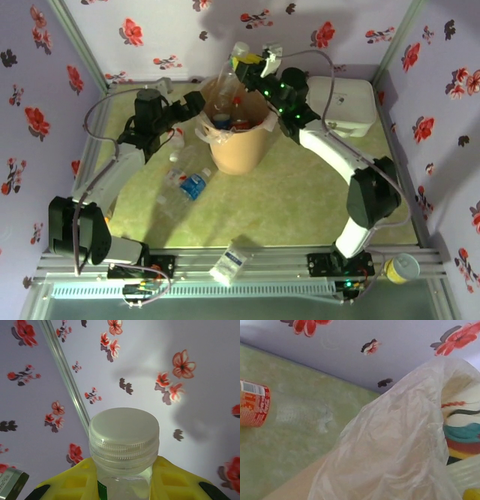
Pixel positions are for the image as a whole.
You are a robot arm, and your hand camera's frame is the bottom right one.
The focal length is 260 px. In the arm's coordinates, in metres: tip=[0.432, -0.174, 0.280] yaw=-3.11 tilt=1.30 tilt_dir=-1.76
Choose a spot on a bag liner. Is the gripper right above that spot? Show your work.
Bag liner: at (396, 470)
Spot straight below the gripper: (332, 485)
Offset right in the picture ≈ 0.008 m
Offset up in the picture ≈ 0.000 m
Picture right, in the arm's axes = (cos(yaw), sin(yaw)) = (cos(-3.11), sin(-3.11)) = (-1.000, -0.032)
Picture up, in the arm's axes = (-sin(yaw), cos(yaw)) = (0.032, -1.000)
Move = offset right × picture right + offset up × picture up = 0.008 × (-1.000, -0.032) + 0.000 × (0.032, -1.000) = (-0.008, 0.000) m
New position = tip + move = (0.432, -0.174) + (-0.008, 0.000) = (0.424, -0.174) m
Length of the move = √((-0.008)² + 0.000²) = 0.008 m
Lined up (within 0.02 m)? 0.008 < 0.02, so yes
